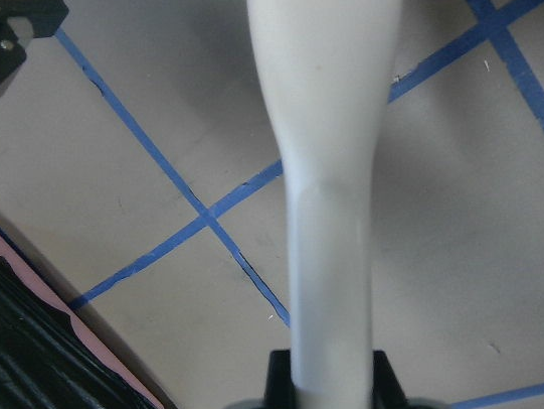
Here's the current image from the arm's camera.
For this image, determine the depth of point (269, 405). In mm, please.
121 millimeters
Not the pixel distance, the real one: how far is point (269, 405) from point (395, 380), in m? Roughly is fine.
0.04 meters
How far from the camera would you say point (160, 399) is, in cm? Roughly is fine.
52 centimeters
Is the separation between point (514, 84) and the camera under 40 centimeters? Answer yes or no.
Yes
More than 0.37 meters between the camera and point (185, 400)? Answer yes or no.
Yes
